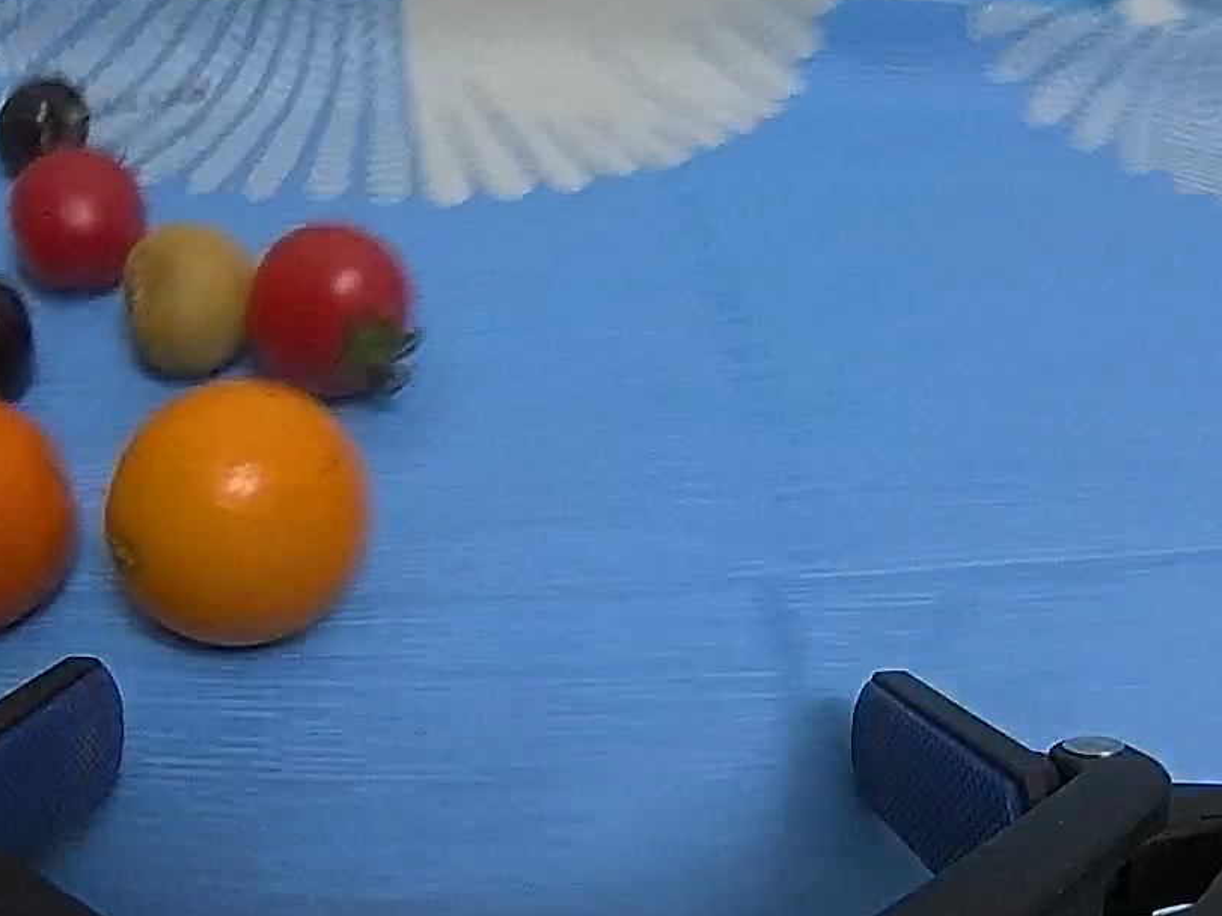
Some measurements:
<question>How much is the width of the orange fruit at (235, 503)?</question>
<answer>Maybe 4 cm.</answer>
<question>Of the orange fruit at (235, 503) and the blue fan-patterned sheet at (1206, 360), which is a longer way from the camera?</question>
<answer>My answer is the blue fan-patterned sheet.</answer>
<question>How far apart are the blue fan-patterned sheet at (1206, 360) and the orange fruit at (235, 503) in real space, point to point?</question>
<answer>About 21 cm apart.</answer>
